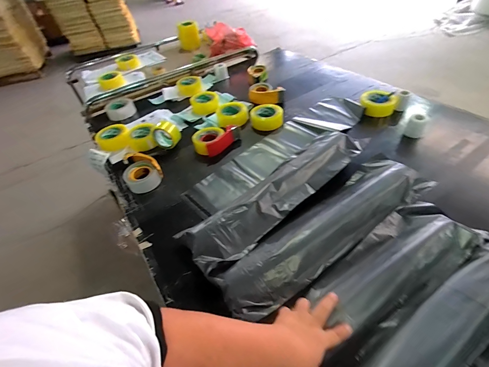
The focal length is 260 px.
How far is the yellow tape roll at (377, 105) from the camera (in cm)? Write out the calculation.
Endpoints: (359, 100), (399, 100)
Actual size ≈ 16.3 cm
Size in the image = 399 − 359 = 40 px
Distance = focal length × actual size / size in the image = 260 × 16.3 / 40 = 106.0 cm
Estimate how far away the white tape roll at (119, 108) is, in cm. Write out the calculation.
Endpoints: (107, 115), (134, 103)
Actual size ≈ 14.0 cm
Size in the image = √((134 − 107)² + (115 − 103)²) = 30 px
Distance = focal length × actual size / size in the image = 260 × 14.0 / 30 = 121.3 cm
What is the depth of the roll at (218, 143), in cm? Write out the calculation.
Endpoints: (191, 140), (239, 137)
Actual size ≈ 18.6 cm
Size in the image = √((239 − 191)² + (140 − 137)²) = 48 px
Distance = focal length × actual size / size in the image = 260 × 18.6 / 48 = 100.8 cm
